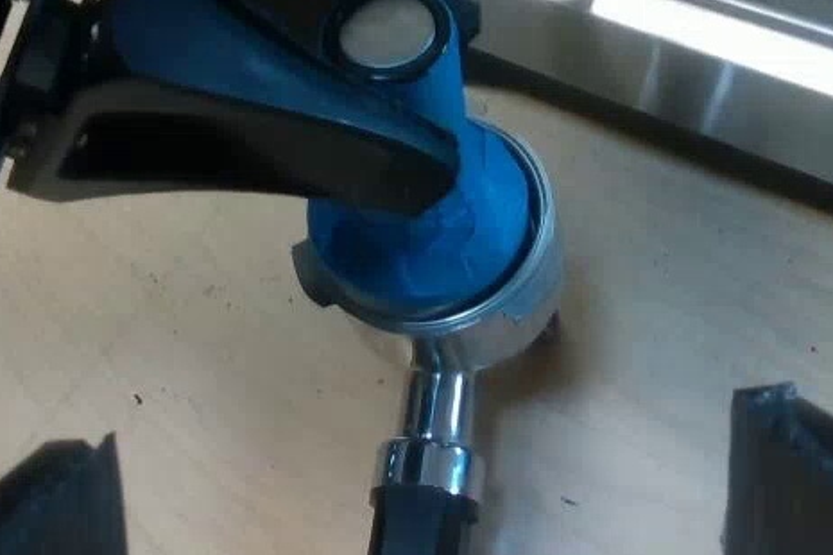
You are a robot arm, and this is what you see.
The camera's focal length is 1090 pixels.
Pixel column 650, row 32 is 51 mm above the tabletop.
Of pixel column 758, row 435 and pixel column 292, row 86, pixel column 292, row 86 is lower.
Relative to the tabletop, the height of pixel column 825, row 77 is 52 mm.
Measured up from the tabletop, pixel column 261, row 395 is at 0 mm.
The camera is 268 mm above the tabletop.
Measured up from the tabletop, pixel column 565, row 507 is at 0 mm.
